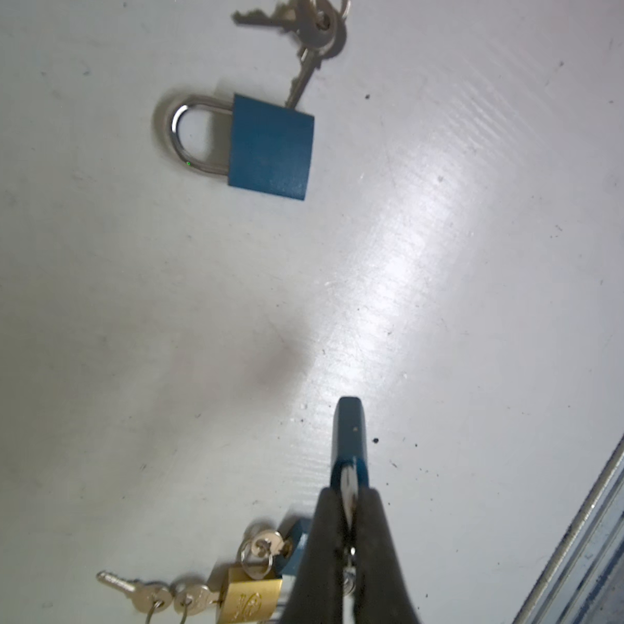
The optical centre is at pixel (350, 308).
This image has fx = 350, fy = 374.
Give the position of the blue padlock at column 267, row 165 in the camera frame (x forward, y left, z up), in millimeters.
(107, 26, 42)
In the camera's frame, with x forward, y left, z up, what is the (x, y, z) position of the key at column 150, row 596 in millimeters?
(147, 86, -113)
